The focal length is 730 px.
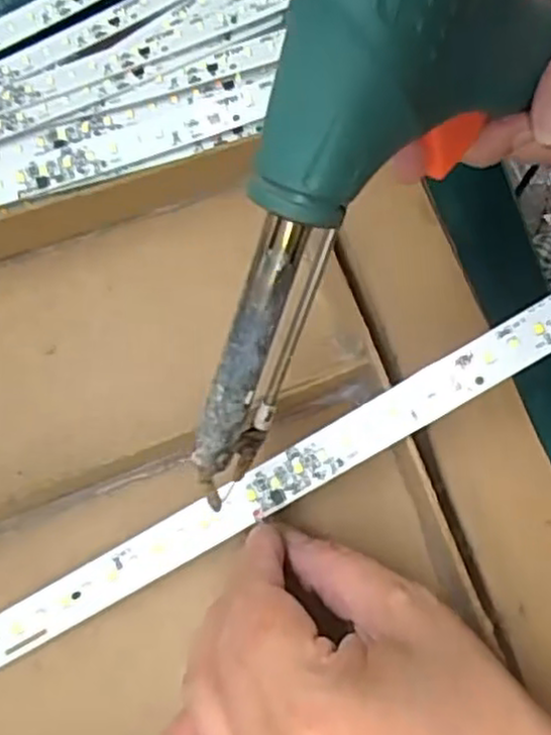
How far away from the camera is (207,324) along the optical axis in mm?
312

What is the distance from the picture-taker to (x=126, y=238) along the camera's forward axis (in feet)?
1.06

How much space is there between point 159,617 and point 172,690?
0.084ft

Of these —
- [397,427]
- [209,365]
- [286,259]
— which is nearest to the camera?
[286,259]

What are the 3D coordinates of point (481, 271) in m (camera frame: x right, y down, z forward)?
(0.090, -0.043, 0.308)

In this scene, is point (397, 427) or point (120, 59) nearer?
point (397, 427)

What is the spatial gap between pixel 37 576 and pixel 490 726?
0.18 metres

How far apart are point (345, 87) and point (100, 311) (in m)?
0.18

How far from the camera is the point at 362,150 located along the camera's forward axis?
177 millimetres

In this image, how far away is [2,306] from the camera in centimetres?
32.3

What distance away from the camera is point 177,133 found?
30.5 centimetres

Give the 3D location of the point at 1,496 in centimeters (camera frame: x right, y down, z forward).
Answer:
(-10.5, 4.8, 30.2)

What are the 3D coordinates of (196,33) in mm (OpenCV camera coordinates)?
(-33, -146, 312)

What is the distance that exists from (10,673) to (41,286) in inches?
5.97

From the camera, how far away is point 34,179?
31.1 centimetres

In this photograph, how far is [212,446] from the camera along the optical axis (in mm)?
225

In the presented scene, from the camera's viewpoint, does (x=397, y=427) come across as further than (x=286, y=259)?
Yes

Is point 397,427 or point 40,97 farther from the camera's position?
point 40,97

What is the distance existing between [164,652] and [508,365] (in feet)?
0.54

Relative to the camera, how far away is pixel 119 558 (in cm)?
28.6

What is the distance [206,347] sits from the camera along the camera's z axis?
31.0cm

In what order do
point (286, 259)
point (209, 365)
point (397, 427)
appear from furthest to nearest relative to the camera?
point (209, 365), point (397, 427), point (286, 259)

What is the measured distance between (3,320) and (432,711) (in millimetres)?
228
